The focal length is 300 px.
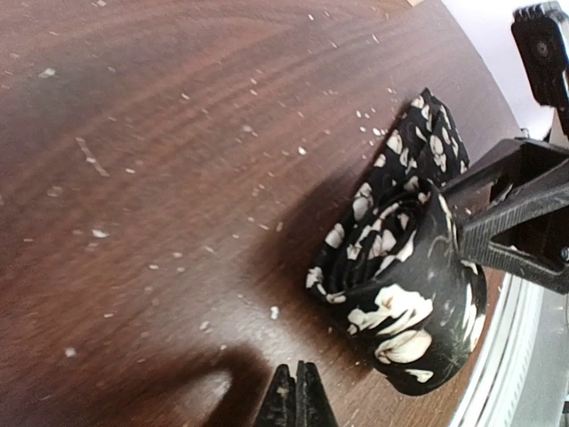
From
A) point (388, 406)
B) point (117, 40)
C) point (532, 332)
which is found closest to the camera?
point (117, 40)

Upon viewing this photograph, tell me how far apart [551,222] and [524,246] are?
1.38 inches

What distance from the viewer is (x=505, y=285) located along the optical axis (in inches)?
9.29

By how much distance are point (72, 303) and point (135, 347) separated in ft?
0.082

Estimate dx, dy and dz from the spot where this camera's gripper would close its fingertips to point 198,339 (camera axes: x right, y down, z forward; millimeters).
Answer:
(-33, -12, 0)

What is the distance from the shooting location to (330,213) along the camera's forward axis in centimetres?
13.6

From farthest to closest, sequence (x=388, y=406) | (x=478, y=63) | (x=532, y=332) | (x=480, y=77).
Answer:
(x=478, y=63) → (x=480, y=77) → (x=532, y=332) → (x=388, y=406)

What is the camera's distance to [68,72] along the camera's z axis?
0.085 metres

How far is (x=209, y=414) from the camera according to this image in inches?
3.46

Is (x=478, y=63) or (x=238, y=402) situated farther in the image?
(x=478, y=63)

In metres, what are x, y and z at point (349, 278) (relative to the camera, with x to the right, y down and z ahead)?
(0.020, 0.020, 0.105)

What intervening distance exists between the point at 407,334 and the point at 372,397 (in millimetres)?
58

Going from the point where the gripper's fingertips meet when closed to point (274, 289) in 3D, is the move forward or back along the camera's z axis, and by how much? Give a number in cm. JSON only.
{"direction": "forward", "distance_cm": 2.0}

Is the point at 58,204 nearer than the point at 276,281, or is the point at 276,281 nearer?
the point at 58,204

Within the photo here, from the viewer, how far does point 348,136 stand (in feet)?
0.507

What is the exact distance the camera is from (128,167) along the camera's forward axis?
93 mm

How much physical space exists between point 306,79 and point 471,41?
50.6cm

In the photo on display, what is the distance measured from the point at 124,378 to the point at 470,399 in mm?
227

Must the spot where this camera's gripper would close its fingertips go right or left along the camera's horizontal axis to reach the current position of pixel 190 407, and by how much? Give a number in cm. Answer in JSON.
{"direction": "left", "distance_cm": 3.6}

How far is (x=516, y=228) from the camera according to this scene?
145 millimetres

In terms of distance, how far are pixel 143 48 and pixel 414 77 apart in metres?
0.213

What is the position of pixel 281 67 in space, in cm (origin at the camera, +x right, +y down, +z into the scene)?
(-0.6, -8.1, 14.2)

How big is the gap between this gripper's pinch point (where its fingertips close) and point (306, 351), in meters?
0.021

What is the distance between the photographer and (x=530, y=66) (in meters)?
0.108

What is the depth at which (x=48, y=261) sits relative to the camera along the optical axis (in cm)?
7.2

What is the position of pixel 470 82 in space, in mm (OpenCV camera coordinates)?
(237, -186, 321)
